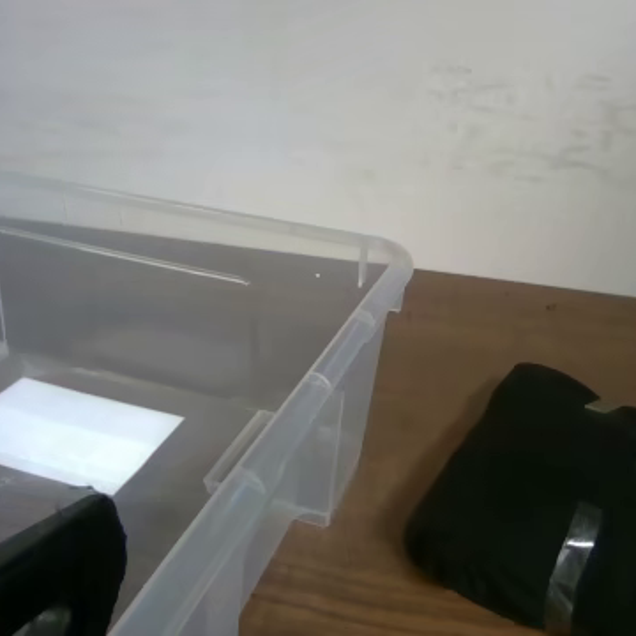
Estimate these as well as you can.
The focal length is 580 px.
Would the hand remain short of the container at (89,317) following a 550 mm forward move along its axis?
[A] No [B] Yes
A

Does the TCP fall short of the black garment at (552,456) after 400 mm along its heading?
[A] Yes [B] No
B

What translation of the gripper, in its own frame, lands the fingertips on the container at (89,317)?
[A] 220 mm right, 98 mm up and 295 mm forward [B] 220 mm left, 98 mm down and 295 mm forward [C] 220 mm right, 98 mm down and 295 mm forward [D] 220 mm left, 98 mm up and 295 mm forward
B

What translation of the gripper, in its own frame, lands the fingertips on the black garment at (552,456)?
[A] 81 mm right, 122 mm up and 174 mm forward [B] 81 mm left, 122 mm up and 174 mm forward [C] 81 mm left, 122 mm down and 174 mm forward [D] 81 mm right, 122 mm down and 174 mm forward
D

